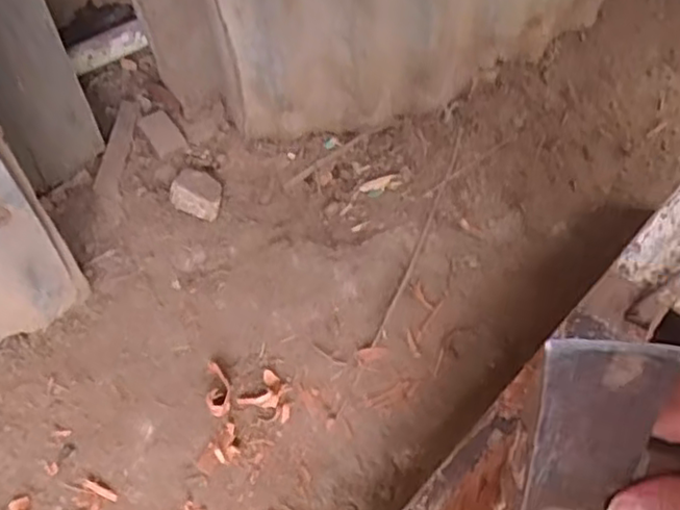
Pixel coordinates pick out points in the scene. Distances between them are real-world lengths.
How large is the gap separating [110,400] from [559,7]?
607 millimetres

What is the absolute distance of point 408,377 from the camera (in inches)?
23.05

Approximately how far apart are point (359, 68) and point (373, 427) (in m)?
0.350

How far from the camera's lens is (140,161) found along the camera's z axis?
28.33 inches

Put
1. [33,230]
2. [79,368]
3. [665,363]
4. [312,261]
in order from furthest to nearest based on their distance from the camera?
[312,261] → [79,368] → [33,230] → [665,363]

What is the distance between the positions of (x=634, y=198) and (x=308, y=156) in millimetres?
329

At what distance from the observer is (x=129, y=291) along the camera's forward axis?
0.640 metres

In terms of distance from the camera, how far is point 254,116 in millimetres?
720

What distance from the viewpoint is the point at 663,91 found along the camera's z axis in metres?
0.769

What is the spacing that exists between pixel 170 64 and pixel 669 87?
536 mm

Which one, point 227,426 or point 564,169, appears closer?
point 227,426

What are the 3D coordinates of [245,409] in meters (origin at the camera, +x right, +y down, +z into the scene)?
(-0.076, 0.125, 0.571)

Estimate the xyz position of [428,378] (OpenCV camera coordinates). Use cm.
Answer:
(7.3, 10.2, 58.4)

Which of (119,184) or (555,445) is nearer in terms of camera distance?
(555,445)

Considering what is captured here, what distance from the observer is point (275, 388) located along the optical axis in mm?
582

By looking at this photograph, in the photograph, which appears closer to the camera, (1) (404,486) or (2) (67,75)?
(1) (404,486)

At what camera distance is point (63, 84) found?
0.630 m

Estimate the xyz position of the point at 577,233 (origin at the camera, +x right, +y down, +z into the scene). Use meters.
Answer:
(0.227, -0.020, 0.677)

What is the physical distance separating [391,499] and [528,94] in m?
0.469

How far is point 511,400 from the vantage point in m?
0.516

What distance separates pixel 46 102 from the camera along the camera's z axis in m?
0.636

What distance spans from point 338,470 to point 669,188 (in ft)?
1.387

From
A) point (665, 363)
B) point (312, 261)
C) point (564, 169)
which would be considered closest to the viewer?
point (665, 363)
